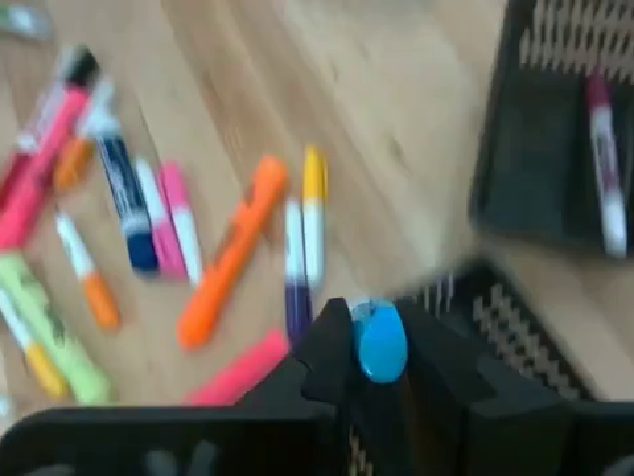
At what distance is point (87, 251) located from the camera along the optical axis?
28.2cm

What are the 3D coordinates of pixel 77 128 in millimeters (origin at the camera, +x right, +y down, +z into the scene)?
(-168, -76, 305)

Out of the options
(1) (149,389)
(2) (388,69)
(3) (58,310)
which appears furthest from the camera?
(2) (388,69)

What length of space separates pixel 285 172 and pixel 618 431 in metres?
0.249

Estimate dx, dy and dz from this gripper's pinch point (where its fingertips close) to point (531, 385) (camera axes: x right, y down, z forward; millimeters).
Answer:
(17, 2, -47)

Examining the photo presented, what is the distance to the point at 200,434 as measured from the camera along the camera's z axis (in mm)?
36

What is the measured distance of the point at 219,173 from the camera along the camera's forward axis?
0.949 feet

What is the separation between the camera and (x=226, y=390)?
0.230m

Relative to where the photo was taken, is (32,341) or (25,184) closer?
(32,341)

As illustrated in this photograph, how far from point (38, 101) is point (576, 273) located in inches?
15.38

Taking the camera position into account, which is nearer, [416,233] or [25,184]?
[416,233]

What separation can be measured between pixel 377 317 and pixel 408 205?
7.38 inches

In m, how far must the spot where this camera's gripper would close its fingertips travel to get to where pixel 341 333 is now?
0.027

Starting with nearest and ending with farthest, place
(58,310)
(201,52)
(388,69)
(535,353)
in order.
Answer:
(535,353), (58,310), (388,69), (201,52)

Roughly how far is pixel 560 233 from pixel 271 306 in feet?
0.566

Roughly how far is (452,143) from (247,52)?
16.5 centimetres

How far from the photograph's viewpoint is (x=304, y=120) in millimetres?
294

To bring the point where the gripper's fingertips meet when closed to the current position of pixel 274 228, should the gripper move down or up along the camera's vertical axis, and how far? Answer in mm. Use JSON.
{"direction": "up", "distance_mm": 25}

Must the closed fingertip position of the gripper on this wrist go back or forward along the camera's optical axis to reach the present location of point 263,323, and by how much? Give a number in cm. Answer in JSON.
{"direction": "forward", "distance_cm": 14.4}

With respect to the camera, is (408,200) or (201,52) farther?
(201,52)

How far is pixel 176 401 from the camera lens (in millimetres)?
245

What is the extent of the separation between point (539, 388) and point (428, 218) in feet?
0.673

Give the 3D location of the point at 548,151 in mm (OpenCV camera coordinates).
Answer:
(143, -53, 259)

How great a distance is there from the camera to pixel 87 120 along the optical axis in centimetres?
30.5

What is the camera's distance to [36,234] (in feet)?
0.960

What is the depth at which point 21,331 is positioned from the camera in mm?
256

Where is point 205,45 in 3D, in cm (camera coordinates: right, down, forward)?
(-8.4, -14.6, 32.8)
